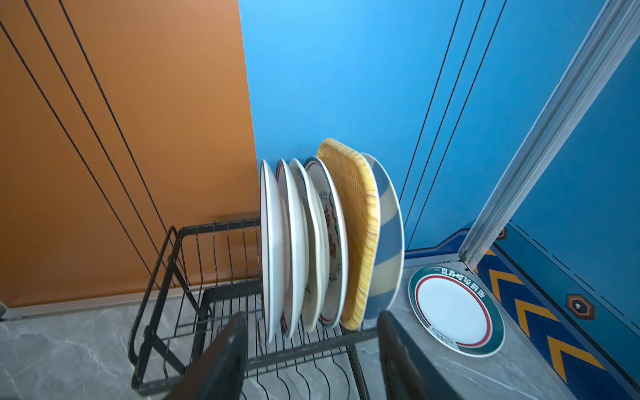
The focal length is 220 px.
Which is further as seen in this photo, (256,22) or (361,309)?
(256,22)

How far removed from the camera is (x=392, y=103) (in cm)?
40.2

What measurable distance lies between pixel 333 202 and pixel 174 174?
33.2cm

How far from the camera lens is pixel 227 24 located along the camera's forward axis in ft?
0.98

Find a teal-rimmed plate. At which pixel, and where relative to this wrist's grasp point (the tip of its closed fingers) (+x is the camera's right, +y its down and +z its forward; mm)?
(455, 312), offset (338, 208, 438)

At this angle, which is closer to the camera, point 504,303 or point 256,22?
point 256,22

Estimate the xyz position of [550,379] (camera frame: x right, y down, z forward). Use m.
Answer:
(0.469, 0.338, 0.443)

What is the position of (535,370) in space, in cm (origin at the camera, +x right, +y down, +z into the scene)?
(44.7, 32.9, 45.1)

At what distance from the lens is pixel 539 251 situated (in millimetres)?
511

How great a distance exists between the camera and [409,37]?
0.35 m

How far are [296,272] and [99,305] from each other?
23.68 inches

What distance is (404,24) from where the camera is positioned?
33.5 cm

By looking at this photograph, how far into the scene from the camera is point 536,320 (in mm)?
525

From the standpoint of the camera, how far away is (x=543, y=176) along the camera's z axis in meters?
0.49

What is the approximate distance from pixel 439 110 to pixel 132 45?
497 mm

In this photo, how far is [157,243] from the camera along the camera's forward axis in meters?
0.49

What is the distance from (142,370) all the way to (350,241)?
0.789ft

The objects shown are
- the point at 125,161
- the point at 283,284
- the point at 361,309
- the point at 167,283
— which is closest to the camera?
the point at 283,284
